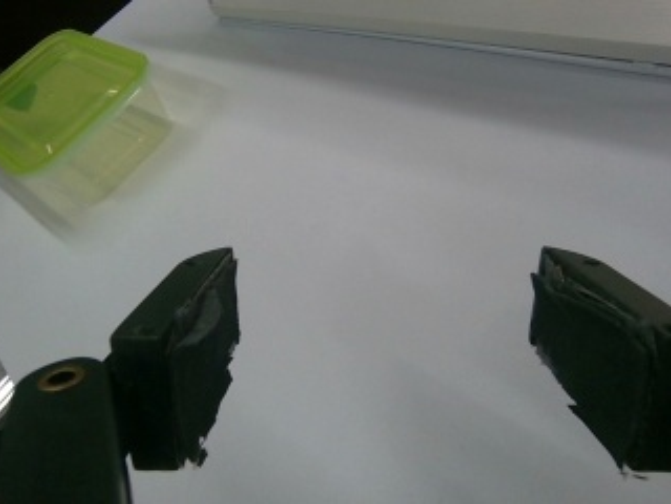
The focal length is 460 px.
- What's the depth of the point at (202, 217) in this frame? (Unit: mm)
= 265
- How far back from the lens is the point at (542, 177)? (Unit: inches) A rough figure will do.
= 8
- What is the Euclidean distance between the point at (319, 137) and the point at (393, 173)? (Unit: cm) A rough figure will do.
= 6
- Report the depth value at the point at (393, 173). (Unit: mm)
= 232
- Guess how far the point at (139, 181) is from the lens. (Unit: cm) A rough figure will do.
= 31
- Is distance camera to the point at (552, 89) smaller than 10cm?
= no
